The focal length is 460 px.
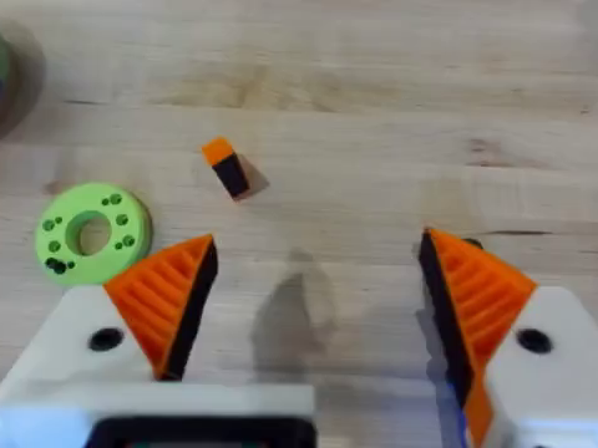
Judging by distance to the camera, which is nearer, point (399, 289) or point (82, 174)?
point (399, 289)

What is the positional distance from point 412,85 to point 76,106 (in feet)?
1.02

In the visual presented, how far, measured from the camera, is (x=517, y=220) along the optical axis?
0.38m

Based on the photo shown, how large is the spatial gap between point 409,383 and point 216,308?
0.17 m

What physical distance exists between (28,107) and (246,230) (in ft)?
0.78

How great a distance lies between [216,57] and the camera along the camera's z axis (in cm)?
42.9

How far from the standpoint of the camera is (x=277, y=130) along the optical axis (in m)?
0.41

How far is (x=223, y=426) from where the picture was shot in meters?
0.11

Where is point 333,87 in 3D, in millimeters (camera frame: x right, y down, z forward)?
(32, -126, 418)

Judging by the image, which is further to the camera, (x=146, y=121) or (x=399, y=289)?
(x=146, y=121)

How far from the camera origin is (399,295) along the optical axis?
1.220 feet

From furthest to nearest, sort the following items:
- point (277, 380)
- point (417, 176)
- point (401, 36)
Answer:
point (401, 36)
point (417, 176)
point (277, 380)

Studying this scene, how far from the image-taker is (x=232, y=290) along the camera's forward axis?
37.8cm

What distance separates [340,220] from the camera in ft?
1.27

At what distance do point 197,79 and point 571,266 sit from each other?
0.37 meters

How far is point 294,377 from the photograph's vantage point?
0.36m

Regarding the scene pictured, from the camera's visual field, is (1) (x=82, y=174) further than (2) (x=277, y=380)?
Yes

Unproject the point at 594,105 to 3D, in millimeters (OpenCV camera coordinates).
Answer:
(267, -108, 405)

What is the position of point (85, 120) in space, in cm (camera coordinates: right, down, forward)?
(-19.5, -9.5, 41.9)

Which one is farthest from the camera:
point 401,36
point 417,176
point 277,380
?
point 401,36

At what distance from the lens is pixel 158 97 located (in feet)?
1.38

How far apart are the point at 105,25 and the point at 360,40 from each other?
24.7 cm

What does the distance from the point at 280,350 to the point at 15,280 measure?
0.755 feet
